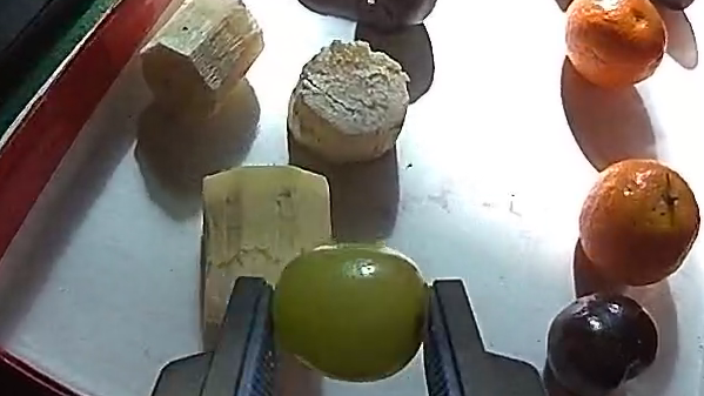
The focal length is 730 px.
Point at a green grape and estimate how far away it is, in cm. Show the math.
Location: (347, 306)
Edge pixels: (341, 378), (356, 245)
Size in pixels = √((356 - 341)² + (378 - 245)²) = 134 px
Real size ≈ 2.2 cm
Depth = focal length · real size / size in pixels = 730 · 2.2 / 134 = 12.0 cm
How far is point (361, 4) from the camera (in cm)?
23.1
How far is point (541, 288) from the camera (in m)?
0.199
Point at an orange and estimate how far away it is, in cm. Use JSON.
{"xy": [615, 31], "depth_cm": 22.6}
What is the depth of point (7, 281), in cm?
16.2
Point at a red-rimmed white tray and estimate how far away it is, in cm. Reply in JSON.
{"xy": [66, 274], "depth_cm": 17.1}
